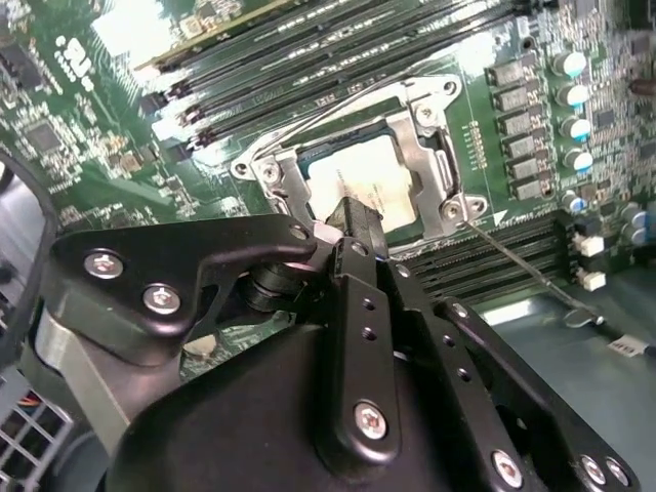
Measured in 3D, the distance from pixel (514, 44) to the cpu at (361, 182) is 8 cm.
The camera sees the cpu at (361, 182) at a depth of 18 cm.
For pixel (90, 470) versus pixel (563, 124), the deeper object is pixel (90, 470).
